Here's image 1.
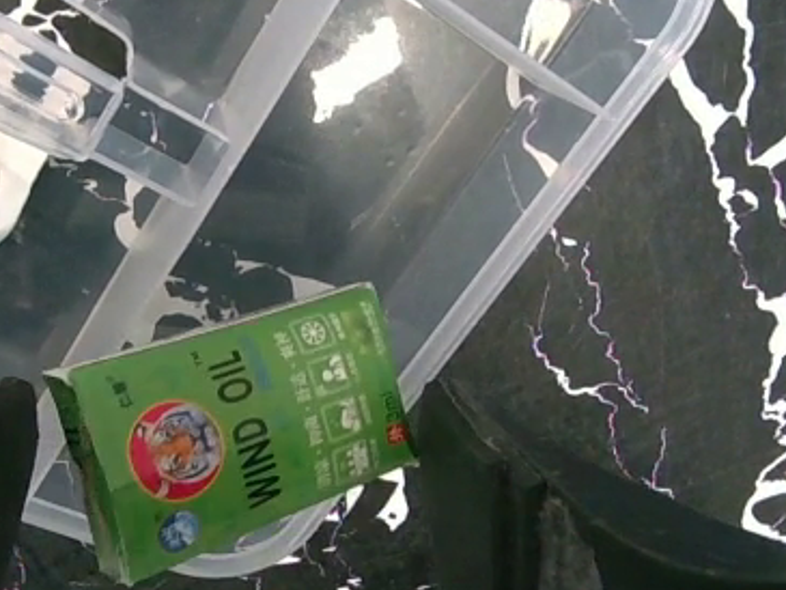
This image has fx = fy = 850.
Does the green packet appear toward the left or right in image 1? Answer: left
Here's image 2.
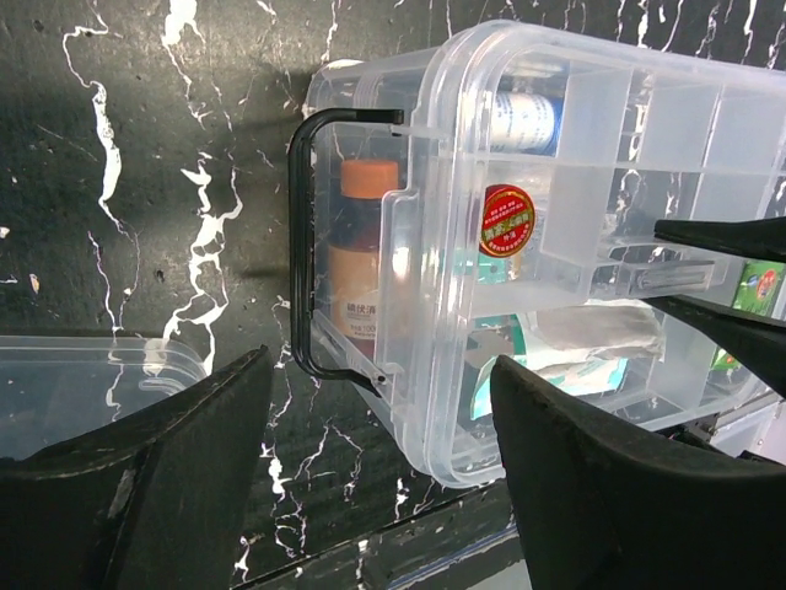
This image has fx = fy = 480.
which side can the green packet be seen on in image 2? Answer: right
